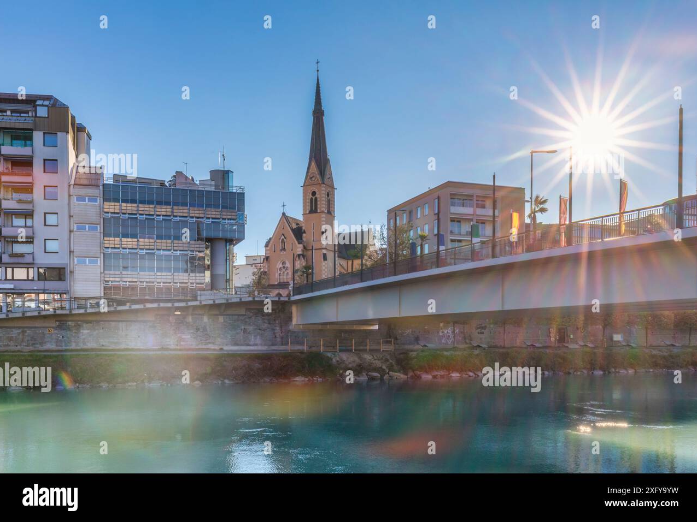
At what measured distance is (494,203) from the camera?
113 feet

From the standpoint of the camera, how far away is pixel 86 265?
67.3m

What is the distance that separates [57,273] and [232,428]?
46.3 m

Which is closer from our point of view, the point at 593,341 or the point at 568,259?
the point at 568,259

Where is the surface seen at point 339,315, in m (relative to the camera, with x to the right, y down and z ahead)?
(-0.76, 4.76, 49.25)

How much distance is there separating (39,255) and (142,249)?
37.0 ft

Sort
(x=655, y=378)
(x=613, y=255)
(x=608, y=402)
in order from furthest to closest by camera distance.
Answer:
1. (x=655, y=378)
2. (x=608, y=402)
3. (x=613, y=255)

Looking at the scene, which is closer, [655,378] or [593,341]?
[655,378]

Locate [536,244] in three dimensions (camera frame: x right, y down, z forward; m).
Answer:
(8.94, -0.80, 27.08)

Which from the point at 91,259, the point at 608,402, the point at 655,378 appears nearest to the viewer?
the point at 608,402

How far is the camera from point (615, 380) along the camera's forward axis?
5494 cm

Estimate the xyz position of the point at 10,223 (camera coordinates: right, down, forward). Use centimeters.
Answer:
(-3912, -440, 6594)

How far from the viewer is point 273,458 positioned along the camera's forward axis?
955 inches

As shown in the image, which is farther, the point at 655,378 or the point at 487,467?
the point at 655,378

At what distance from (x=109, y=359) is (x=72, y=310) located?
1078cm

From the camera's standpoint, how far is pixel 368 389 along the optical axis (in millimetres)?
46776

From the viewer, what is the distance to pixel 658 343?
76984 mm

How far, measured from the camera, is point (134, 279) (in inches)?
2720

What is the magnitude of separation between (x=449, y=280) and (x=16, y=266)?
54.7 metres

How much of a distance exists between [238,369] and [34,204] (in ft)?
116

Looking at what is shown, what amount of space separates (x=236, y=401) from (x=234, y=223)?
134 ft

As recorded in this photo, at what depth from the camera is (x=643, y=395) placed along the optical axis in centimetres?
4427

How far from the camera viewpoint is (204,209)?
74126mm
